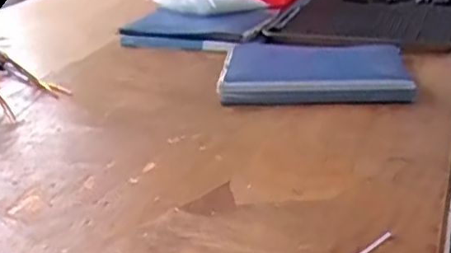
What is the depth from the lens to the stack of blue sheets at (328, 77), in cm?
101.0
